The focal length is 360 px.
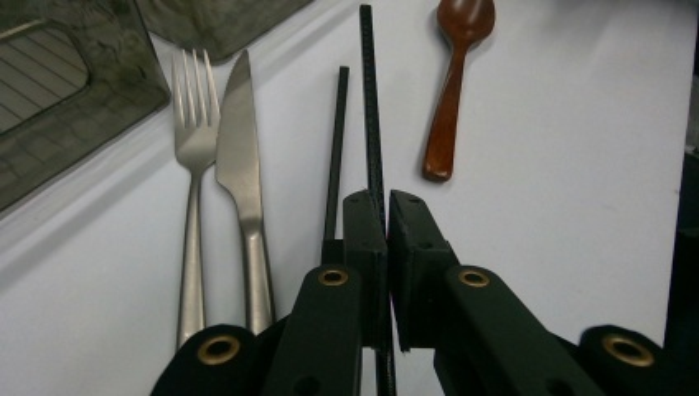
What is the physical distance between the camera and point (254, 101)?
0.685 feet

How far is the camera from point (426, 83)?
22.9 cm

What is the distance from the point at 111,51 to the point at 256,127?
71 millimetres

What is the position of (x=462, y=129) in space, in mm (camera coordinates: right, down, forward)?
(66, -40, 209)

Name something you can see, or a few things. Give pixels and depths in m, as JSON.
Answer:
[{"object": "knife", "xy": [239, 139], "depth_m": 0.186}, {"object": "fork", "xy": [193, 124], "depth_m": 0.191}]

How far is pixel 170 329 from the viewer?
13.6 centimetres

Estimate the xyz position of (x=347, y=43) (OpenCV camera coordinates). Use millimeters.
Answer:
(-2, -107, 246)

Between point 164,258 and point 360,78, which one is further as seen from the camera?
point 360,78

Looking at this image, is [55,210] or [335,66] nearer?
[55,210]

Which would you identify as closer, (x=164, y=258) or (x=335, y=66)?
(x=164, y=258)

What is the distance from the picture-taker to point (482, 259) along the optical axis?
0.535 ft

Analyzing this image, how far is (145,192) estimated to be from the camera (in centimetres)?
16.9

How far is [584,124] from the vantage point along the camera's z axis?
0.721ft

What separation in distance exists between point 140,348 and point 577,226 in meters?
0.201

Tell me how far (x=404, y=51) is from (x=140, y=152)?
0.177 meters

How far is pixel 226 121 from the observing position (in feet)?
0.629

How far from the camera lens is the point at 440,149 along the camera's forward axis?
188 millimetres
